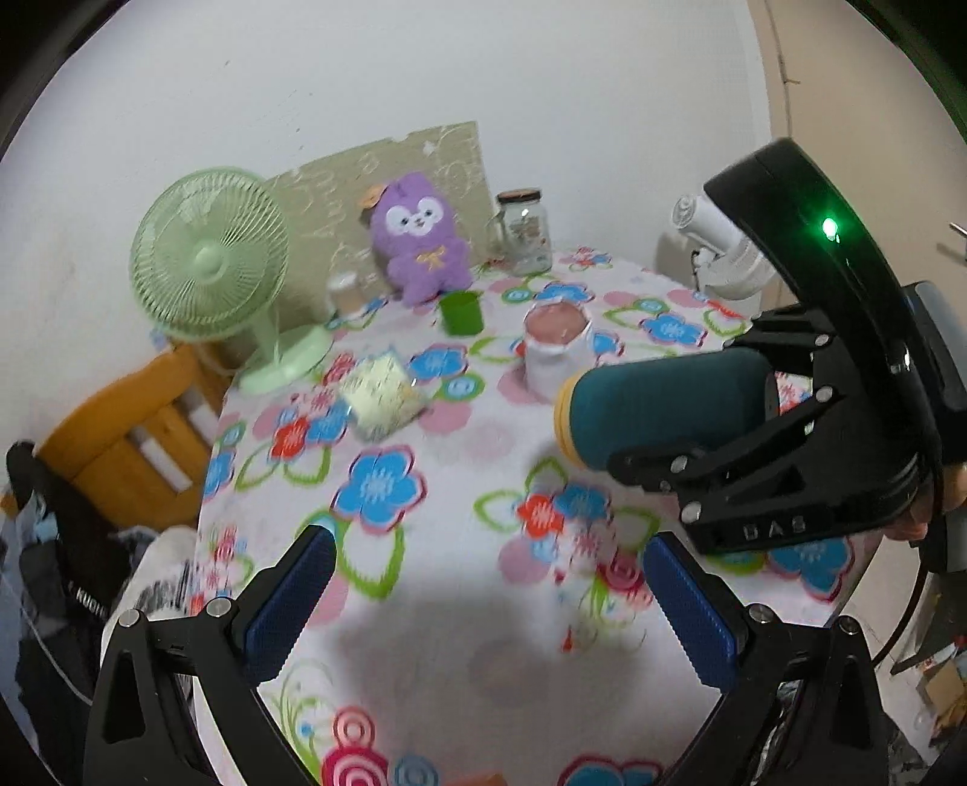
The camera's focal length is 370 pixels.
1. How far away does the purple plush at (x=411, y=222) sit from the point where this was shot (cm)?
I'd say 50.6 cm.
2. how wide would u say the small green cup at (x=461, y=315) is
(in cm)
Probably around 4.8 cm.
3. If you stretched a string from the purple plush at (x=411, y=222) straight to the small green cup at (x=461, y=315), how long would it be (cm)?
Somewhere around 20.9 cm.
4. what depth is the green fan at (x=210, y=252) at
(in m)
Estimated at 0.294 m.
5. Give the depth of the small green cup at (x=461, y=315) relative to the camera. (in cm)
Its depth is about 43.9 cm.
